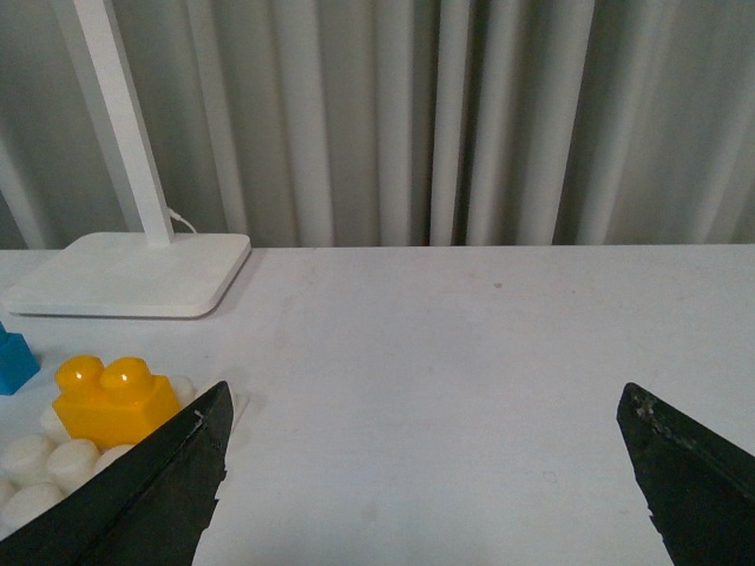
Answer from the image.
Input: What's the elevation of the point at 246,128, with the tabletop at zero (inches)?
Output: 4.9 inches
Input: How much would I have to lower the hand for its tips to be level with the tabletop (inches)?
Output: 7.1 inches
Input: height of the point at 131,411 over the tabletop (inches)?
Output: 2.2 inches
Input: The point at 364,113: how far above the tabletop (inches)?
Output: 5.5 inches
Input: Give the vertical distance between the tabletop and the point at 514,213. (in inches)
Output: 1.0 inches
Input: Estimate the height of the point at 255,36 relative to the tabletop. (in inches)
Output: 8.8 inches
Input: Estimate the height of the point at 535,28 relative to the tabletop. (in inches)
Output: 9.0 inches
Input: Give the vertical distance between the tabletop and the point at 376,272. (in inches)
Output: 0.0 inches
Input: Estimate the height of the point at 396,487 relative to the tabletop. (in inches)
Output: 0.0 inches
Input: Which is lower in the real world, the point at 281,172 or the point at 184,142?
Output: the point at 281,172
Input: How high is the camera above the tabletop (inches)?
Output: 9.9 inches
